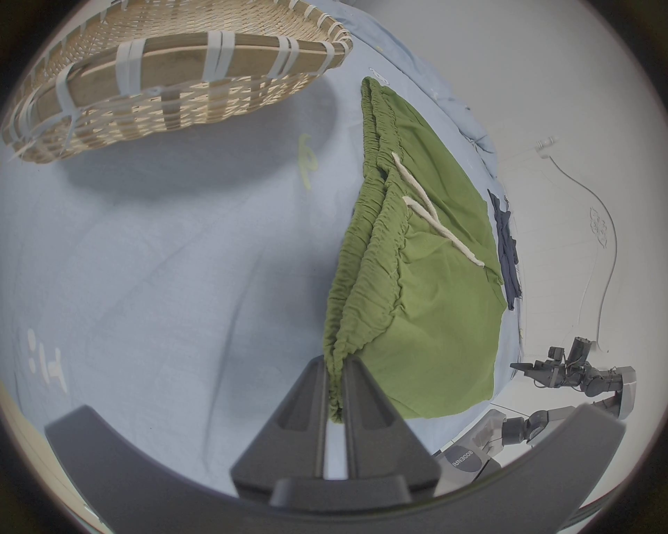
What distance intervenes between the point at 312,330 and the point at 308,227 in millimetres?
68

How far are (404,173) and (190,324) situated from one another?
21.1 cm

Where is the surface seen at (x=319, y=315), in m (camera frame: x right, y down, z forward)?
(-0.010, 0.031, 0.115)

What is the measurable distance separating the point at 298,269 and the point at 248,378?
0.07 metres

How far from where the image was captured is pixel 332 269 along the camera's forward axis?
0.409 ft

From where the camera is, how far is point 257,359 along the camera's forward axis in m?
0.09

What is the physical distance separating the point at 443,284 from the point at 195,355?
0.21 m

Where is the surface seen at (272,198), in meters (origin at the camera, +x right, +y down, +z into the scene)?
(-0.040, -0.045, 0.109)

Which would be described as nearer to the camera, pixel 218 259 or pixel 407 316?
pixel 218 259

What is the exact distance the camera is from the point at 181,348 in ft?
0.23

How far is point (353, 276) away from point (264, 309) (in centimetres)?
5.9

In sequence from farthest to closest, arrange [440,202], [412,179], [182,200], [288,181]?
[440,202]
[412,179]
[288,181]
[182,200]

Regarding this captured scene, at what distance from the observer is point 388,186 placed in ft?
0.49

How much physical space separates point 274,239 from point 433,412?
0.24m

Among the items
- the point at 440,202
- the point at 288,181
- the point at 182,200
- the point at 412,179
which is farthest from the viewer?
the point at 440,202

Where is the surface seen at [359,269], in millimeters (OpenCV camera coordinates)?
(17, 2, 114)

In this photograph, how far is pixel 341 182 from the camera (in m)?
0.14

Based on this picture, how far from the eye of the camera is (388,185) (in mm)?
151

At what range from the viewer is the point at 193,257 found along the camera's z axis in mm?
81

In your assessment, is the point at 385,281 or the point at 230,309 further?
the point at 385,281

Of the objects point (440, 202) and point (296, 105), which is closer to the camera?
point (296, 105)

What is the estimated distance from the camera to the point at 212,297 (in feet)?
0.28

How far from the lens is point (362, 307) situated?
103 mm
